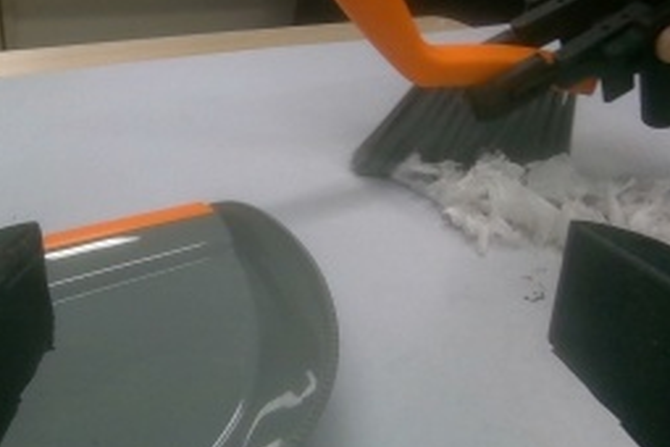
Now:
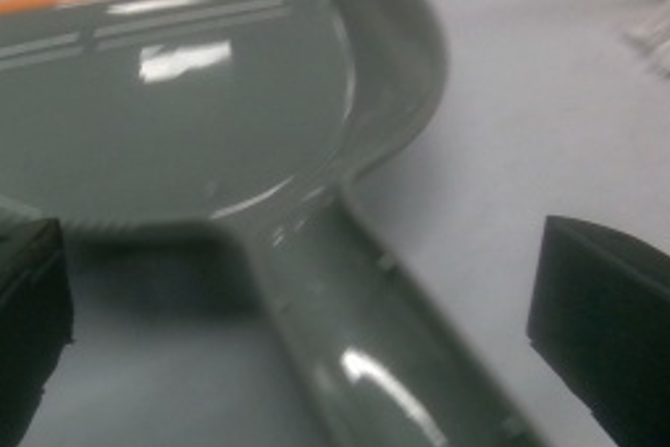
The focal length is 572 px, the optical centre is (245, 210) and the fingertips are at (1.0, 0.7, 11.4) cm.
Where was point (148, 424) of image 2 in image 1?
out of view
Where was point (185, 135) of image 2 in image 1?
[121, 403]
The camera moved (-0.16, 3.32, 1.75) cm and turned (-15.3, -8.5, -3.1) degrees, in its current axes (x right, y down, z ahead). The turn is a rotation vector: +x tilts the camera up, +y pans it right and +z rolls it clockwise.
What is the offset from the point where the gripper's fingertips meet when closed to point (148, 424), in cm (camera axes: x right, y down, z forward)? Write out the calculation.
Match in image 1: out of view, so can't triangulate
Estimated depth: about 12.2 cm
Right of the camera = (x - centre x) * depth / focal length = (148 - 245) * 12.2 / 572 = -2.1 cm
Down from the camera = (y - centre y) * depth / focal length = (424 - 210) * 12.2 / 572 = 4.6 cm
Offset = (right, down, depth) - fingertips = (-2.1, 4.6, 12.2) - (1.0, 0.7, 11.4) = (-3.1, 3.9, 0.8) cm
Would closing now pinch that exact spot? no
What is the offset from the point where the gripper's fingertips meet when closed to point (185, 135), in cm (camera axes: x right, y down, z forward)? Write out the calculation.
Match in image 1: (121, 403)
Lens distortion: small
With the camera's turn undone = (121, 403) rotated by (15.3, 8.5, 3.1) degrees = (206, 237)
Parallax in y = 237 - 135 = 102 px
Pixels from centre = 237 - 210 = 27 px
Depth = (focal length * move down - pixels from centre * move ahead) / parallax = (572 * 3.32 - 27 * 1.75) / 102 = (1899.04 - 47.25) / 102 = 1851.79 / 102 = 18.2 cm
Right of the camera = (x - centre x) * depth / focal length = (185 - 245) * 18.2 / 572 = -1.9 cm
Down from the camera = (y - centre y) * depth / focal length = (135 - 210) * 18.2 / 572 = -2.4 cm
Offset = (right, down, depth) - fingertips = (-1.9, -2.4, 18.2) - (1.0, 0.7, 11.4) = (-2.9, -3.1, 6.8) cm
Would closing now pinch that exact spot? no
